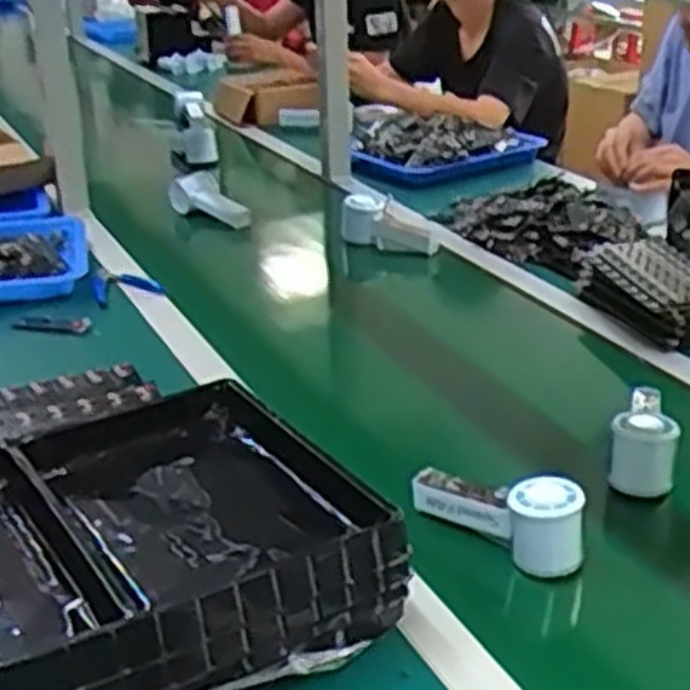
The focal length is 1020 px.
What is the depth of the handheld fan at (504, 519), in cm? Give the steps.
Edge pixels: (412, 505), (583, 515)
Real span ≈ 13.5 cm
Span in the image = √((583 − 412)² + (515 − 505)²) = 171 px
Depth = focal length × real span / span in the image = 1020 × 13.5 / 171 = 80.5 cm
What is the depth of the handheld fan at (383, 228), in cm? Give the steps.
Edge pixels: (340, 221), (438, 244)
Real span ≈ 14.2 cm
Span in the image = √((438 − 340)² + (244 − 221)²) = 101 px
Depth = focal length × real span / span in the image = 1020 × 14.2 / 101 = 143.4 cm
